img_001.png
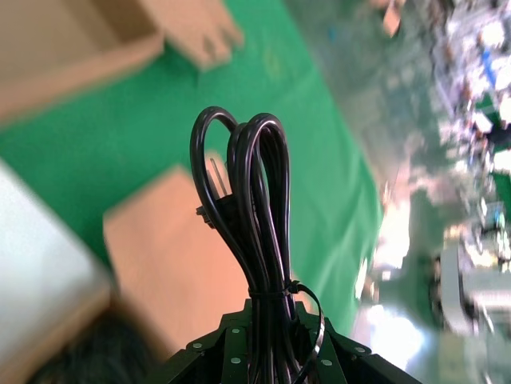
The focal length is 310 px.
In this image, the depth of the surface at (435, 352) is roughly 118.7in.
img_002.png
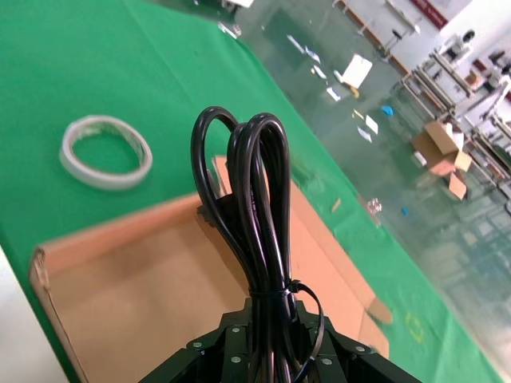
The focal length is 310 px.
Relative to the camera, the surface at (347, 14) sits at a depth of 259.6in.
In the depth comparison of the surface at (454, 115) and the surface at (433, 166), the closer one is the surface at (433, 166).
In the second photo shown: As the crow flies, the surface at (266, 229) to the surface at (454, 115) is 270.2in.
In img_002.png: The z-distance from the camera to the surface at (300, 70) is 132.3in.
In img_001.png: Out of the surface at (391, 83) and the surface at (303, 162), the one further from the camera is the surface at (391, 83).
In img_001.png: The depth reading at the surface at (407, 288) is 114.5in.
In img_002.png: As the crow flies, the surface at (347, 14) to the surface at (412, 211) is 209.3in.
